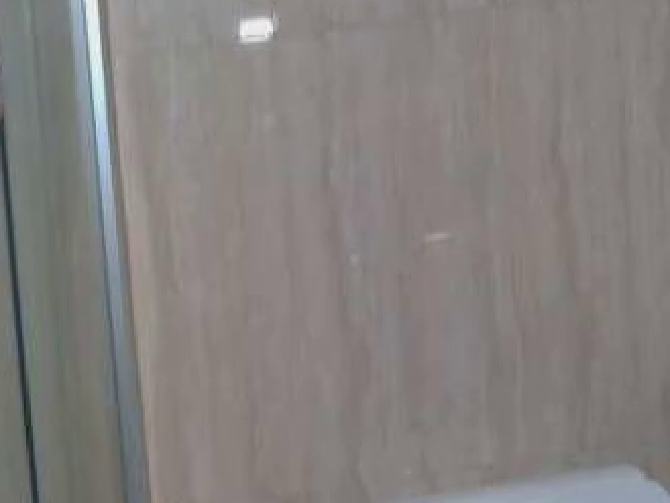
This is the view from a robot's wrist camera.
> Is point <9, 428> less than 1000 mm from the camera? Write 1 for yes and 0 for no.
1
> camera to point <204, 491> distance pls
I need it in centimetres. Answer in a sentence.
The distance between the lens and point <204, 491> is 107.8 cm.
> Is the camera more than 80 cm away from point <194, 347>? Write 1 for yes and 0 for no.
1
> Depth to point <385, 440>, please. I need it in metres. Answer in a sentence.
The estimated depth of point <385, 440> from the camera is 1.104 m.
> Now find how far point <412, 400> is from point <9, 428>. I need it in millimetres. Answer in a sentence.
The real-world distance between point <9, 428> and point <412, 400> is approximately 637 mm.
